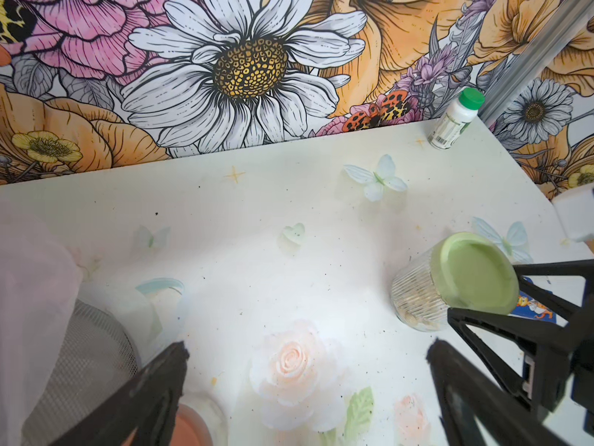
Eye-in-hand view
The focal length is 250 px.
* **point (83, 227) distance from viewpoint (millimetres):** 348
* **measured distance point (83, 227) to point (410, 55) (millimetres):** 544
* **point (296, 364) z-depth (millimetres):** 303
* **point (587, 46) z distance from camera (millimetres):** 407
